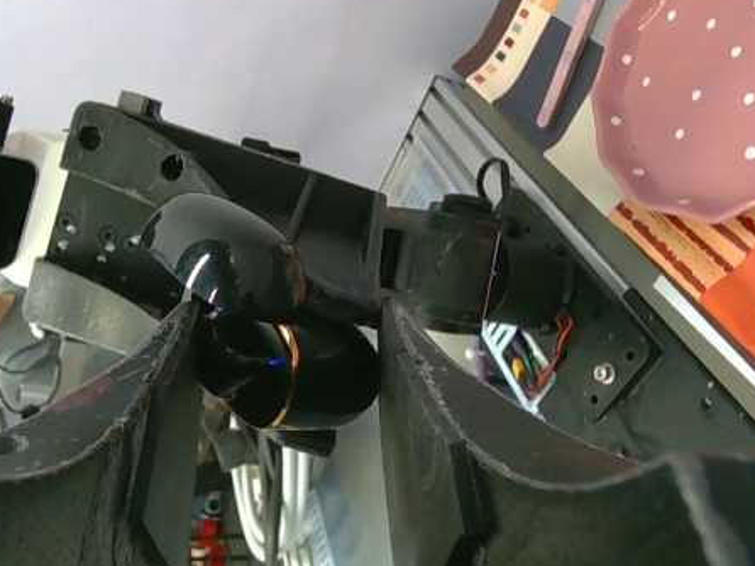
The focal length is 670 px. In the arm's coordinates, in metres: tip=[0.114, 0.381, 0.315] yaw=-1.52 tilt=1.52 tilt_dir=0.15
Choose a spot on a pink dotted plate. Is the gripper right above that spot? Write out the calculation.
Pink dotted plate: at (725, 90)
Where the gripper would land: right of the image
Gap right in the image ≈ -0.022 m
Gap up in the image ≈ 0.213 m
Image right, in the arm's axes = (cos(yaw), sin(yaw)) = (cos(-1.52), sin(-1.52)) = (0.051, -0.999)
Image up, in the arm's axes = (-sin(yaw), cos(yaw)) = (0.999, 0.051)
Move = gap right * image right + gap up * image up = -0.022 * (0.051, -0.999) + 0.213 * (0.999, 0.051) = (0.212, 0.033) m
New position = tip + move = (0.114, 0.381) + (0.212, 0.033) = (0.326, 0.414) m
Length of the move = sqrt(0.212^2 + 0.033^2) = 0.215 m
Lined up (within 0.02 m)? 0.215 >= 0.02, so no
